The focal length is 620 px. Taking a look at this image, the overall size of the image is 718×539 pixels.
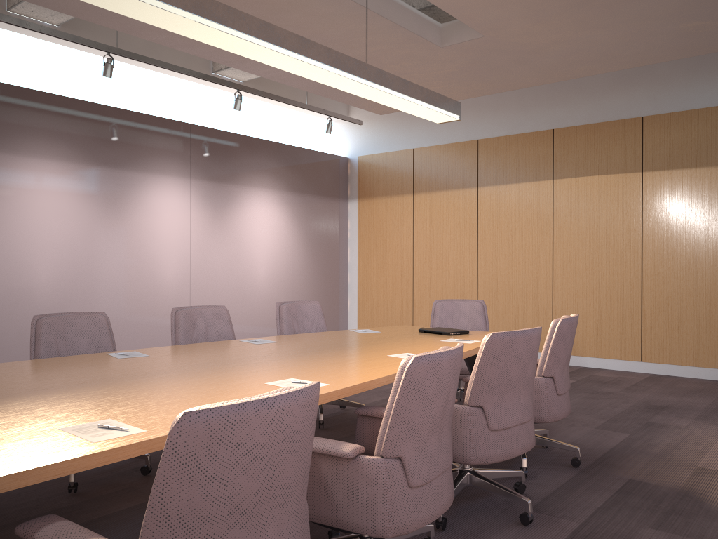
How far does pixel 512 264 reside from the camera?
27.6ft

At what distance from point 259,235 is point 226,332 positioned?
410 centimetres

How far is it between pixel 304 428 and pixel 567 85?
24.5 ft

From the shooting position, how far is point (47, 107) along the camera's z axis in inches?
253

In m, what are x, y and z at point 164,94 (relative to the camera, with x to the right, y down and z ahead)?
(-2.47, -2.22, 7.88)

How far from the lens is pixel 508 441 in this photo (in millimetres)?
2998

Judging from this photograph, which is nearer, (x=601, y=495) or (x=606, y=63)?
(x=601, y=495)

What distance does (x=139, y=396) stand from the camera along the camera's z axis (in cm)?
239

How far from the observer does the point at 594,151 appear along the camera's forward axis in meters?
7.72

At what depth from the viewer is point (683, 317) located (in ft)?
23.3

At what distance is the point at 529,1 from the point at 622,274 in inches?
167

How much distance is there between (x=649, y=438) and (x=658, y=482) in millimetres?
1012

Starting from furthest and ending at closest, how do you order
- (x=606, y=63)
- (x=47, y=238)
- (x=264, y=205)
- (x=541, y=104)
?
(x=264, y=205) > (x=541, y=104) > (x=47, y=238) > (x=606, y=63)

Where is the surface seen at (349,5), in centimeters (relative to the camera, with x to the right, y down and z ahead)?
(-7, -186, 439)

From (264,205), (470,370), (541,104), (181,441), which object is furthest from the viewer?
(264,205)

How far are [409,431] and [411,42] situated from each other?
3829 mm

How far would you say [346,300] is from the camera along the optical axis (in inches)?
401

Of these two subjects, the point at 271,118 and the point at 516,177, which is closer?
the point at 516,177

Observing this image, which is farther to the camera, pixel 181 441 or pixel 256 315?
pixel 256 315

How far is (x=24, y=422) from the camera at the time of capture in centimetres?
200

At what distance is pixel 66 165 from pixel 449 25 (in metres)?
4.20

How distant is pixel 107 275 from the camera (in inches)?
273

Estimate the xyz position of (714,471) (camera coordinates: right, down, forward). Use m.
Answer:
(2.18, 1.24, 3.81)
